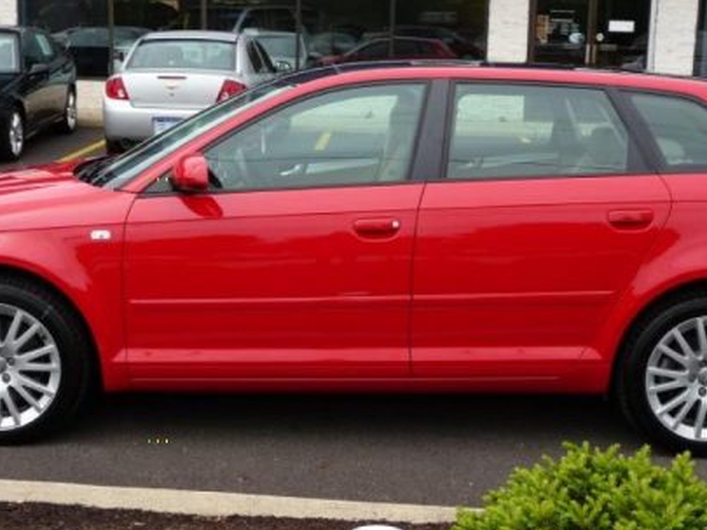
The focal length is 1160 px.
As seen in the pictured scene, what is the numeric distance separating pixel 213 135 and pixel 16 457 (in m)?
1.55

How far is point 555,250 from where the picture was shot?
15.4 ft

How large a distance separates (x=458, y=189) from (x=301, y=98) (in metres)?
0.77

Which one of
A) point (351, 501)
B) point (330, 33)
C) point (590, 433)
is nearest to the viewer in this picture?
point (351, 501)

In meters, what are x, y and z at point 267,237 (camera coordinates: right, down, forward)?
(-0.34, -0.11, 4.67)

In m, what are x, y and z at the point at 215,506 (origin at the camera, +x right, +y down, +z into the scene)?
(-0.48, 0.83, 4.02)

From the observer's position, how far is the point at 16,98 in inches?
524

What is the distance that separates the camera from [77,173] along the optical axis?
17.4 ft

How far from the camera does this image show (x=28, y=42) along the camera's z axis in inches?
565

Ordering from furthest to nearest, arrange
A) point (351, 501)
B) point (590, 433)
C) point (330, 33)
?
point (330, 33)
point (590, 433)
point (351, 501)

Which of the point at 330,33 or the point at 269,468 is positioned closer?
the point at 269,468

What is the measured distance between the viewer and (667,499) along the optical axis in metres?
2.85

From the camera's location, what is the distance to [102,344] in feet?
15.6

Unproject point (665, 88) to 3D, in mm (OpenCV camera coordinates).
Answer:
(1341, -761, 4968)

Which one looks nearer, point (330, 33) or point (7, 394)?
point (7, 394)

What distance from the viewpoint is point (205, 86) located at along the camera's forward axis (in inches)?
482

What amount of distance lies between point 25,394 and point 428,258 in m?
1.76

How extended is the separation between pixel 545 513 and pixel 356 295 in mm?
2012

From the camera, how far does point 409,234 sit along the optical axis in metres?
4.67

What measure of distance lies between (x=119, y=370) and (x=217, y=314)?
47cm

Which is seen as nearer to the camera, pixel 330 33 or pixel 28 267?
pixel 28 267

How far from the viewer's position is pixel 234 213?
15.4ft

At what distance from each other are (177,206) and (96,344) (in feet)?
2.16
